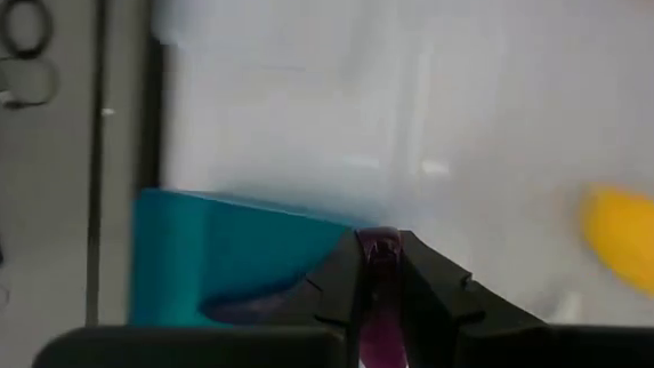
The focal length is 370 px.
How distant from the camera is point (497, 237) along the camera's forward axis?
9.91 inches

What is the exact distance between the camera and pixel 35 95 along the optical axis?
1.706 metres

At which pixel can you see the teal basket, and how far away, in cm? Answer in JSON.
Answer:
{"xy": [206, 255], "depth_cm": 33.9}

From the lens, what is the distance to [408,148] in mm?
271

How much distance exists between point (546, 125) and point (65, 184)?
6.351ft

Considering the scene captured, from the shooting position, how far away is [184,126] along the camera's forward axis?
344mm

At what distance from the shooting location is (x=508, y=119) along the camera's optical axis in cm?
24.5

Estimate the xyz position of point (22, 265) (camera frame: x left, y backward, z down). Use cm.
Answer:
(145.5, -182.0, 39.1)

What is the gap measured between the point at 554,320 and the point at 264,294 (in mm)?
220

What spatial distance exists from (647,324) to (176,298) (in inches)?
13.66

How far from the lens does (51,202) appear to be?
1.714 meters

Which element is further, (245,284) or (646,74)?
(245,284)

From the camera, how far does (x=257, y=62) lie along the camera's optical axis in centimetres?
31.3

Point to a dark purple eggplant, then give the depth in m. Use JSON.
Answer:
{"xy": [379, 322], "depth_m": 0.102}

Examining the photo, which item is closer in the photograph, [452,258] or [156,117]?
[452,258]

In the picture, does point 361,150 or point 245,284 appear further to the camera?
point 245,284

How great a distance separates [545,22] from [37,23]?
2.094 metres

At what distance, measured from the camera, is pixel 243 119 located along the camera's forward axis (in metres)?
0.321

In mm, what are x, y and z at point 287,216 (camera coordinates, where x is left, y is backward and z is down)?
(32, -308, 27)
